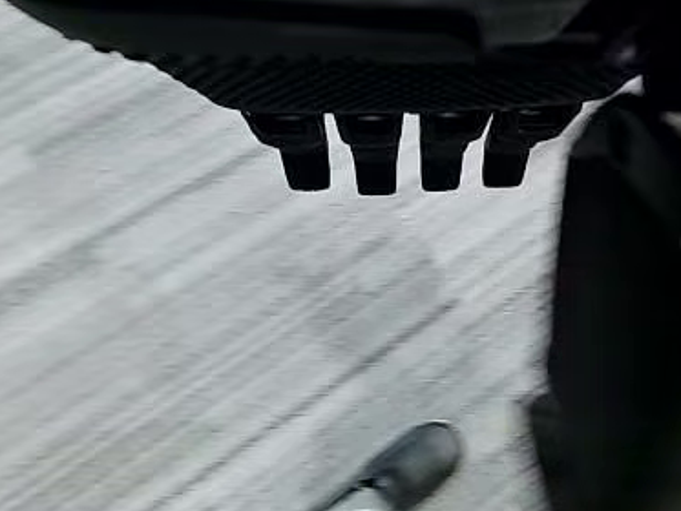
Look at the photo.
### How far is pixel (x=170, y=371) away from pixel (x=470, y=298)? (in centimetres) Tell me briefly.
The distance separating pixel (x=170, y=371) and pixel (x=470, y=298) is roughly 34.1 centimeters.

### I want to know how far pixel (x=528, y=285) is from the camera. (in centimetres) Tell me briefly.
The camera is separated from pixel (x=528, y=285) by 63.2 centimeters.

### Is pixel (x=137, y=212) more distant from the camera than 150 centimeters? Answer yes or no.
no

